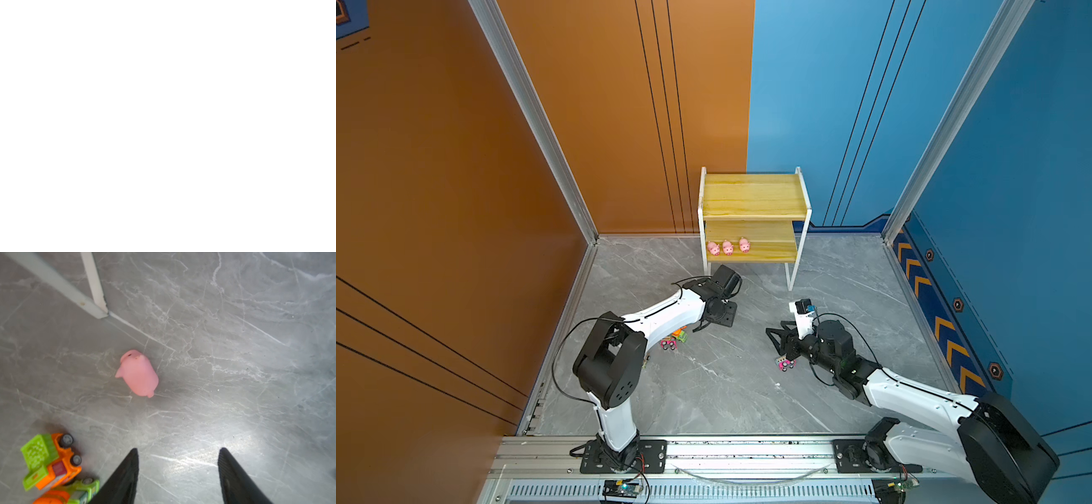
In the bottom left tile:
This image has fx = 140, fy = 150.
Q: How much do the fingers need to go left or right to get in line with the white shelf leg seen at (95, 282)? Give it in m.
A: left by 0.090
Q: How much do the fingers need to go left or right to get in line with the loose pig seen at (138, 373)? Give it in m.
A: left by 0.037
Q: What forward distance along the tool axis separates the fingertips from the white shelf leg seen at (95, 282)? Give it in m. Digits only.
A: 0.120
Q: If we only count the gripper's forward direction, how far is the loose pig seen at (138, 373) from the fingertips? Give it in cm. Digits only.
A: 6.0
